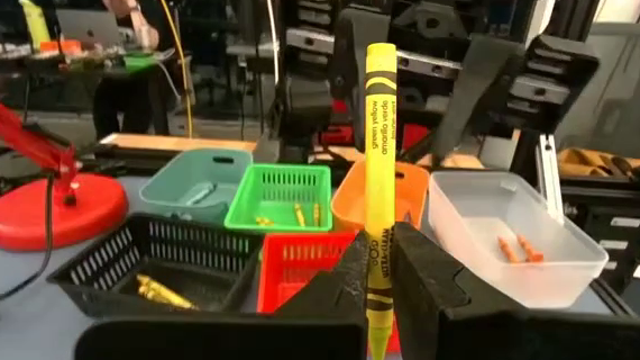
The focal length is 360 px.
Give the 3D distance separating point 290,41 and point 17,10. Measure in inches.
139.7 in
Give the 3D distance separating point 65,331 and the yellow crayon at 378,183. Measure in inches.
13.8 in
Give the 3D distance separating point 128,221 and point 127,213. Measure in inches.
4.7 in
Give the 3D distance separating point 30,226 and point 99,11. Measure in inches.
77.3 in
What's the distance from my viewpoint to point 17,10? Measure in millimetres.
Approximately 2730 mm.
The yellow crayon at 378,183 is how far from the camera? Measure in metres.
Estimated at 0.097 m.
